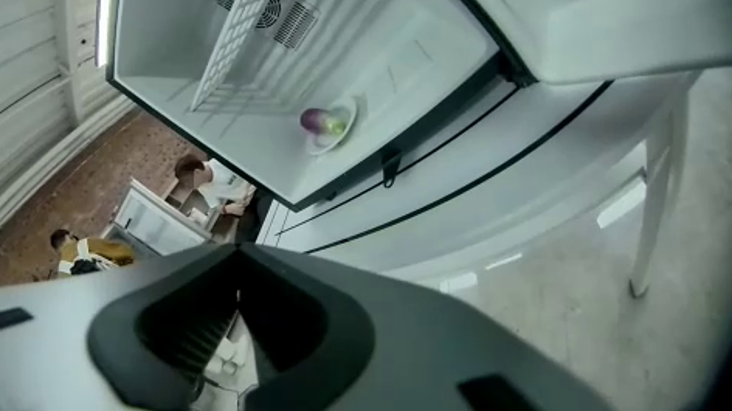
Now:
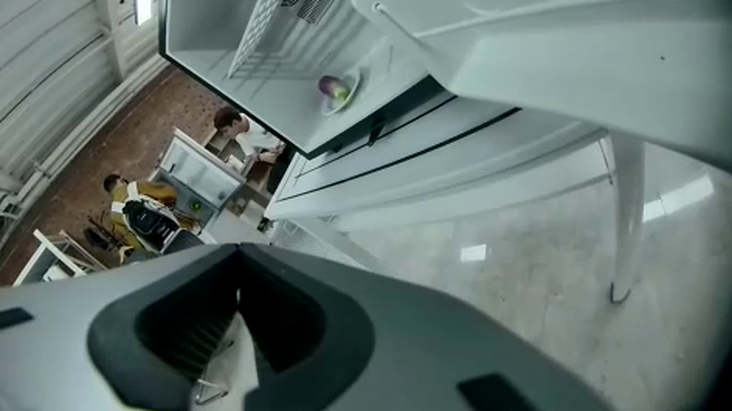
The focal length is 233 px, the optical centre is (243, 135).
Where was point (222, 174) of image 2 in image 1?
[184, 229]
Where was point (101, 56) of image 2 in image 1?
[57, 97]
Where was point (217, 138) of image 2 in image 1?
[179, 190]
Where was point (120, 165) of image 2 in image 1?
[70, 218]
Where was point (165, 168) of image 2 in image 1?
[120, 223]
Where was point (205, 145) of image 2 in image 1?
[165, 197]
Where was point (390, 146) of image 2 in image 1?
[408, 185]
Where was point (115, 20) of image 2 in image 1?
[74, 61]
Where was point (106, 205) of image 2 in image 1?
[54, 264]
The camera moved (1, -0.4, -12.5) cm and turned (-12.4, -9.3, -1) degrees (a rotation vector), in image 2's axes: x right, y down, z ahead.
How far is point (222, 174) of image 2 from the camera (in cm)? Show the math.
Match in image 1: (184, 229)
Lens distortion: small
Without the rotation = (184, 229) rotated by (12.4, 9.3, 1) degrees = (224, 172)
Parallax in x = 224 - 222 = 2 px, too small to triangulate
Depth by eye ≈ 217.3 cm
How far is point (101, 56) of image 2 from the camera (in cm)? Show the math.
Match in image 1: (57, 97)
Lens distortion: too large to triangulate
Depth by eye ≈ 251.2 cm
